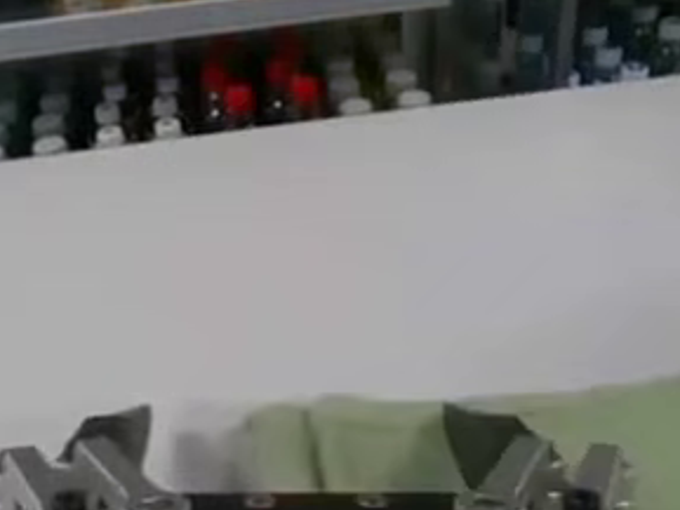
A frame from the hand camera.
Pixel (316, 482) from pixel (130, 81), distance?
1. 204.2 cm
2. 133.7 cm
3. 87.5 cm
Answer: 3. 87.5 cm
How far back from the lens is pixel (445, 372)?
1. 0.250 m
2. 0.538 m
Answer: 1. 0.250 m
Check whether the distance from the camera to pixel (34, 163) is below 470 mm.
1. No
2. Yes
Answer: 2. Yes
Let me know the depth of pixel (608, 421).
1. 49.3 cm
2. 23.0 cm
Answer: 2. 23.0 cm
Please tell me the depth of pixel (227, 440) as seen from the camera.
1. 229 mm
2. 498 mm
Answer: 1. 229 mm
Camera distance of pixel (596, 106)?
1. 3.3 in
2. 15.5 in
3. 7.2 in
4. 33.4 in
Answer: 2. 15.5 in
